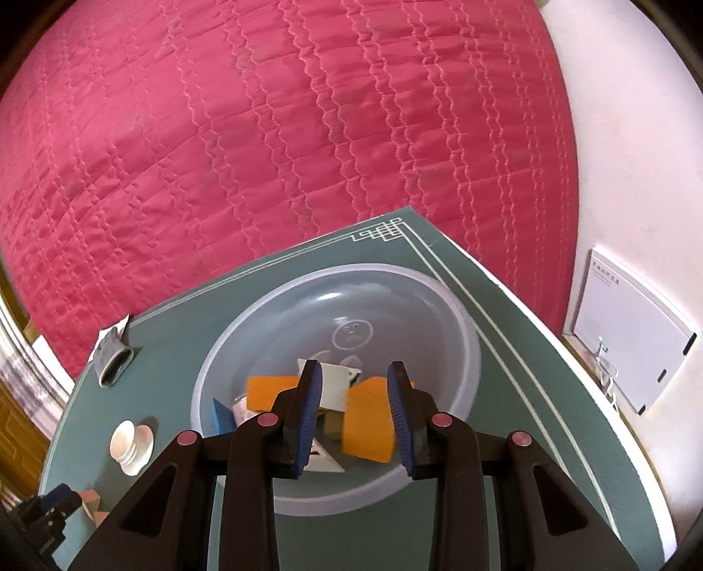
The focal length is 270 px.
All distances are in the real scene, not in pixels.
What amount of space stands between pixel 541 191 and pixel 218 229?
664mm

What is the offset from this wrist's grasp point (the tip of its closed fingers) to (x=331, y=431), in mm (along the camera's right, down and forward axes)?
(-13, 46, 21)

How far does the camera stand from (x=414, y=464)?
6.3 cm

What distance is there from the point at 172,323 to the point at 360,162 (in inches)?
16.11

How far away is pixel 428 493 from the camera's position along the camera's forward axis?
0.119 m

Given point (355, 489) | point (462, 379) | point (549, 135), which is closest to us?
point (355, 489)

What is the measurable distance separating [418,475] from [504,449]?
2.8 centimetres

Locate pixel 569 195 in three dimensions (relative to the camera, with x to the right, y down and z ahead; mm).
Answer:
(527, -248, 464)

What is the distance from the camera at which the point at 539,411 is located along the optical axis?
0.431ft

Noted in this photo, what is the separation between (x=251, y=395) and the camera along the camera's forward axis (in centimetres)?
16.6

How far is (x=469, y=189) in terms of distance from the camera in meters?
0.445

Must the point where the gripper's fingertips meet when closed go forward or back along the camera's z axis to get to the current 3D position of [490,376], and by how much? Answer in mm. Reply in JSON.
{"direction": "forward", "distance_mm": 38}

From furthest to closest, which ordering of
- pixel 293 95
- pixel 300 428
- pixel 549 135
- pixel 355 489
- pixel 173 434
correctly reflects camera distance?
1. pixel 549 135
2. pixel 293 95
3. pixel 173 434
4. pixel 355 489
5. pixel 300 428

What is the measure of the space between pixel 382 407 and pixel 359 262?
0.769 ft

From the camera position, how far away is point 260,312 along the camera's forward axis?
26.2 centimetres

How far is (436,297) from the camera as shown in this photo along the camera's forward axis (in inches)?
8.03

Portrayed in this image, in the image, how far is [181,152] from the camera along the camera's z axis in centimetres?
34.1

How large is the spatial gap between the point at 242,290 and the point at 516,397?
37.0 centimetres

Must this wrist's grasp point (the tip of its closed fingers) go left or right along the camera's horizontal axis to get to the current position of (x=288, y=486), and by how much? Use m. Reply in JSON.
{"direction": "left", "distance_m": 0.040}

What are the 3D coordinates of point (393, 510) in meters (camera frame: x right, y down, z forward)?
(0.023, 0.120, 0.116)

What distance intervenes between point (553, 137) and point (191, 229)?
0.767 meters

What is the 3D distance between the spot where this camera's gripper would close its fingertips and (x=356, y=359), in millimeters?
85

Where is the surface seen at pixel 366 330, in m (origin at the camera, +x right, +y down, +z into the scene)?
(0.012, 0.029, 0.236)

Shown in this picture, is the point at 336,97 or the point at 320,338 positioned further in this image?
the point at 336,97

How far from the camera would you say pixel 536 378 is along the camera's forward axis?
0.492 ft

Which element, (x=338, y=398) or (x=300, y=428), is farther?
(x=338, y=398)
